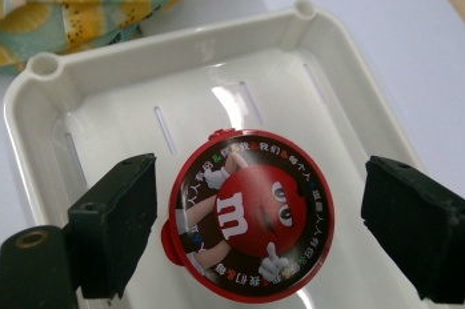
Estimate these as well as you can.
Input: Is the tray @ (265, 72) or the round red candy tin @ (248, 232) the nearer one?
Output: round red candy tin
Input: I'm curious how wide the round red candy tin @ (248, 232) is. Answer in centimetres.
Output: 6
